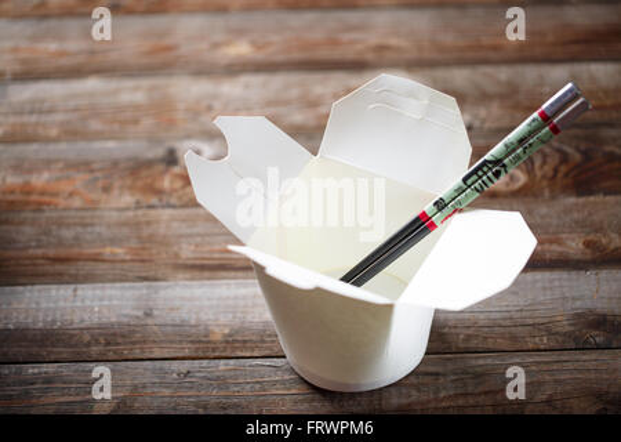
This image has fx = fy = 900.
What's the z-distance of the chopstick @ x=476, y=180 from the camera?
It's about 44 centimeters away.
